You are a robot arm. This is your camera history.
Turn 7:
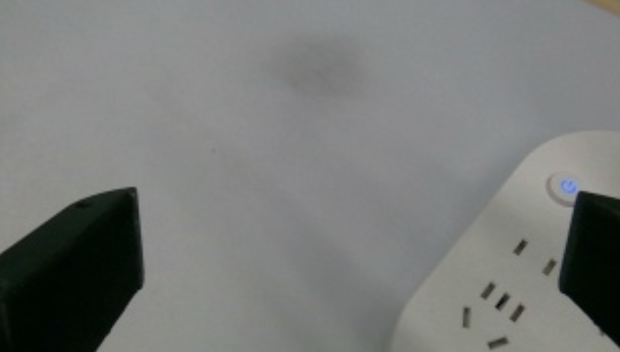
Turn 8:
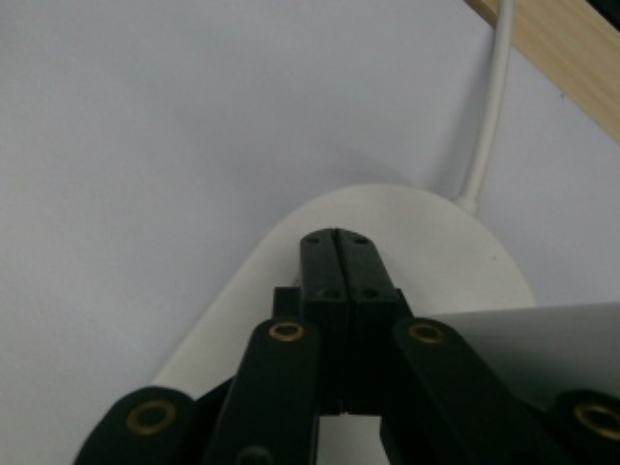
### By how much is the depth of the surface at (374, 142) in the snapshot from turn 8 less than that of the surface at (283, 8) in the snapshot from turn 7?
13 cm

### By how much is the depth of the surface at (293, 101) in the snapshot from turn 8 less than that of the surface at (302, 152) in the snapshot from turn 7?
8 cm

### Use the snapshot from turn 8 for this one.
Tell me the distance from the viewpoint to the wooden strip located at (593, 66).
23 cm

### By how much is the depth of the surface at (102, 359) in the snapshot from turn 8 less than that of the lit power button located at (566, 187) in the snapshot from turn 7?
7 cm

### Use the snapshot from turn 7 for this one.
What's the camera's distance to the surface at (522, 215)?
19 cm

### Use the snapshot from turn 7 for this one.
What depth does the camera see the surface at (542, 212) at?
19 cm

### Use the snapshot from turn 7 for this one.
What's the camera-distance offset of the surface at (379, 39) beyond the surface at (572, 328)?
12 cm

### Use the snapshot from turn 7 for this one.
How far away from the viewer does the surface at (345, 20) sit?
29 cm

